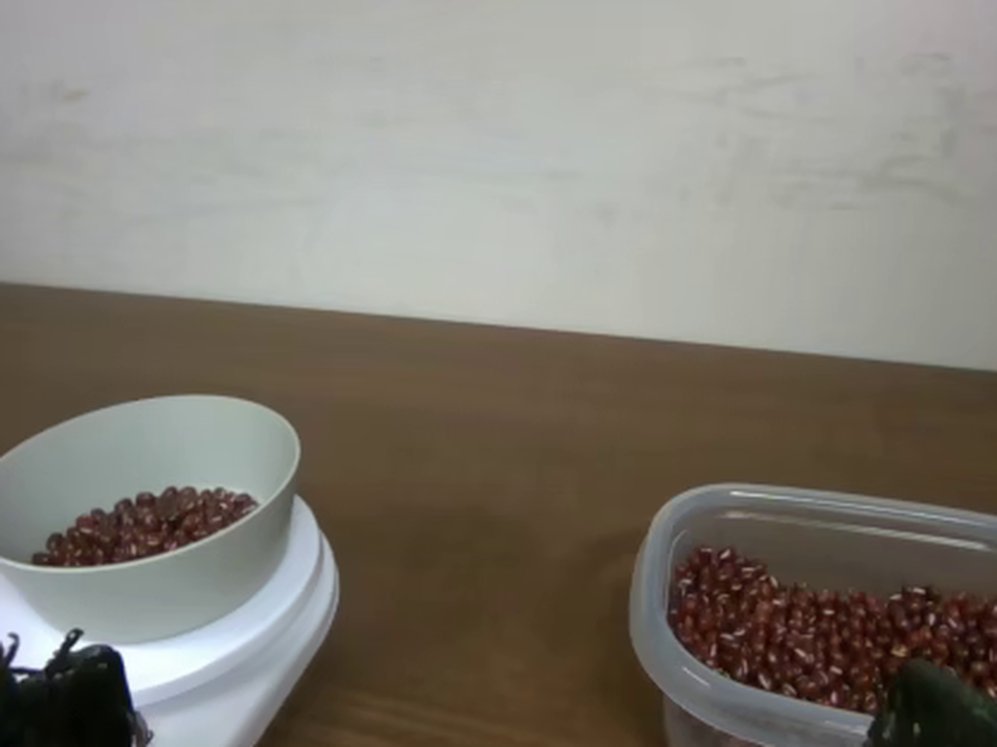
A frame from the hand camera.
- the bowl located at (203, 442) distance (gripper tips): 12 in.
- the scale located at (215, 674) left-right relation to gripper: Left.
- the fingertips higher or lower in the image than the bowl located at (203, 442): Lower.
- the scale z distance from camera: 11 in.
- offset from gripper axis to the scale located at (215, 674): Left: 4 in, down: 5 in.
